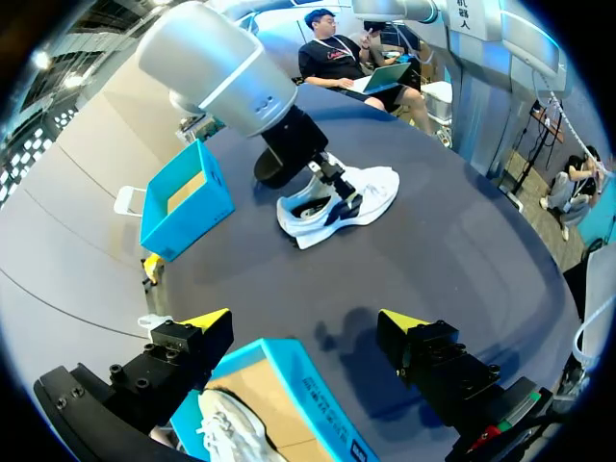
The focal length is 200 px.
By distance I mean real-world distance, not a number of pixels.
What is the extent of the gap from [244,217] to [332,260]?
28.8 cm

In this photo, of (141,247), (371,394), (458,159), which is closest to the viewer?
(371,394)

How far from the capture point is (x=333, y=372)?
0.32 metres

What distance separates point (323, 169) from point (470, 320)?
0.39m

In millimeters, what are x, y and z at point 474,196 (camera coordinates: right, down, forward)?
(431, -99, 380)

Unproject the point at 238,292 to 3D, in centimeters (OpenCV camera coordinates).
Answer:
(-16.3, 13.6, 45.7)

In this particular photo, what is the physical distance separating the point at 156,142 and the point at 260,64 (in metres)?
2.79

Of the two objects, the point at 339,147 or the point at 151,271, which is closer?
the point at 339,147

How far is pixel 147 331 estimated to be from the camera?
1.16m

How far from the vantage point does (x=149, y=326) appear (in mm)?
1117

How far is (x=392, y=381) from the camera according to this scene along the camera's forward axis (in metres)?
0.28

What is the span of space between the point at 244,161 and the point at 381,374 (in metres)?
0.77

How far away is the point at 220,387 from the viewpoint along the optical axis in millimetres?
342

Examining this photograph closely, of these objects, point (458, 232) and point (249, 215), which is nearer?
point (458, 232)

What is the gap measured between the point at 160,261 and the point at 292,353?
1992 mm

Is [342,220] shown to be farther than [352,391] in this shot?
Yes

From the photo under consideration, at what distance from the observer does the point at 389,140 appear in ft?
1.79

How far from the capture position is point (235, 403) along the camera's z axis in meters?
0.29

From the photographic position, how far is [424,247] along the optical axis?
37.4 centimetres

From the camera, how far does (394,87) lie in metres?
1.06

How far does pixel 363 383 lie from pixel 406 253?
0.27 metres

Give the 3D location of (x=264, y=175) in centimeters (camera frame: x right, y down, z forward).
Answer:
(-6.0, -8.6, 27.9)

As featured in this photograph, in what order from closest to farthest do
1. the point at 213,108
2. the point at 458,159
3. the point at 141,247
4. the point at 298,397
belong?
the point at 213,108, the point at 298,397, the point at 458,159, the point at 141,247
